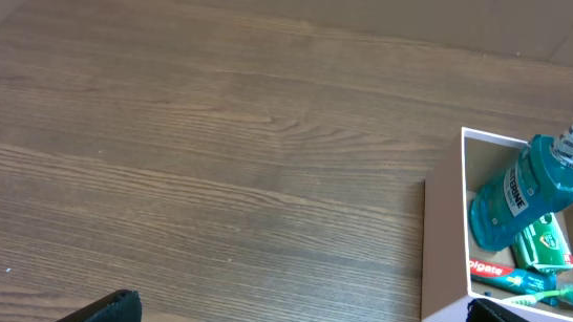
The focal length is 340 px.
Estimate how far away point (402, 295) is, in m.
0.364
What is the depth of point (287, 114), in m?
0.490
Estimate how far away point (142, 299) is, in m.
0.339
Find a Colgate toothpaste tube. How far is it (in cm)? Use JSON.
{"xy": [517, 281], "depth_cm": 36.6}
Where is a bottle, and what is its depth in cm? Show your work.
Location: (534, 190)
Edges: (518, 158), (564, 206)
Size in pixels = sqrt((564 - 518)**2 + (206 - 158)**2) = 66 px
Physical size ~ 6.2 cm
Depth = focal length * physical size / size in pixels = 340 * 6.2 / 66 = 31.9 cm
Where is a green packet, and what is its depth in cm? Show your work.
Location: (542, 251)
Edges: (516, 260), (564, 239)
Size in pixels = sqrt((564 - 516)**2 + (260 - 239)**2) = 52 px
Physical size ~ 6.1 cm
Depth = focal length * physical size / size in pixels = 340 * 6.1 / 52 = 39.9 cm
